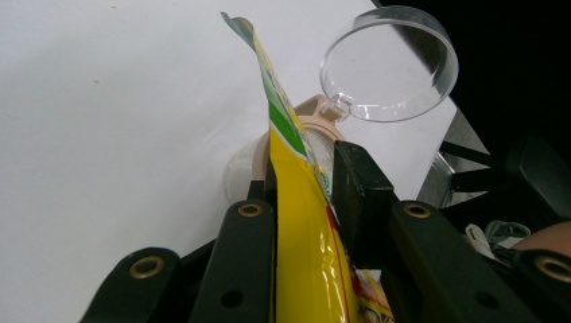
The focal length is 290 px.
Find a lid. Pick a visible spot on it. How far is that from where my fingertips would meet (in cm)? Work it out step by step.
Where the fingertips would meet: at (311, 166), depth ≈ 11.2 cm
Lid: at (391, 63), depth ≈ 18.6 cm
Forward = object depth - fingertip depth = 18.6 - 11.2 = 7.4 cm
Right of the fingertips ≈ 5.7 cm
Down from the fingertips ≈ -6.4 cm
Distance = √(forward² + right² + down²) = √(7.4² + 5.7² + (-6.4)²) = 11.3 cm
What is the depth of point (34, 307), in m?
0.194
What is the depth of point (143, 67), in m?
0.254
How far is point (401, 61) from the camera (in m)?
0.181
